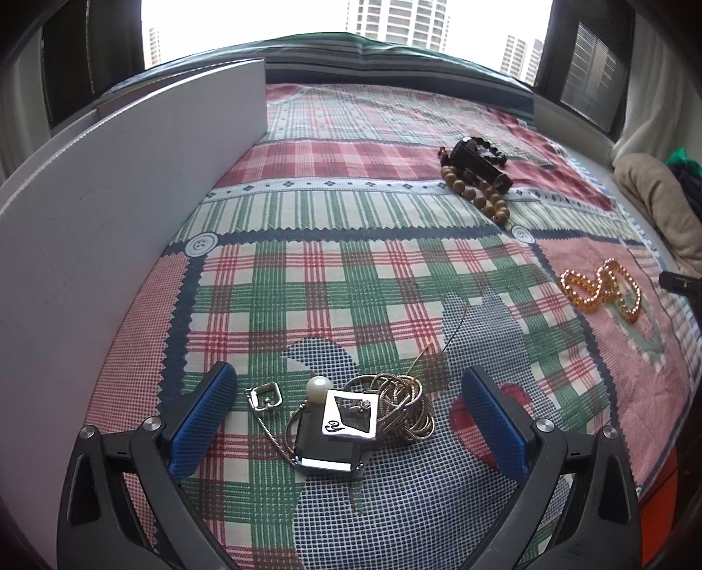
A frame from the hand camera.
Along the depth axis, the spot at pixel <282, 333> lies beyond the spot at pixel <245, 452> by 3.5 centimetres.
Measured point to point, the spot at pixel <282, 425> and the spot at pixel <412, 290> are 9.4 centimetres apart.
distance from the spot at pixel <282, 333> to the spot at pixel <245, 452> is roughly 5.7 centimetres
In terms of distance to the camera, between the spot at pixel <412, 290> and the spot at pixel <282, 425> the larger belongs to the spot at pixel <412, 290>.
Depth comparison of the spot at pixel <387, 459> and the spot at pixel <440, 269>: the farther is the spot at pixel <440, 269>.
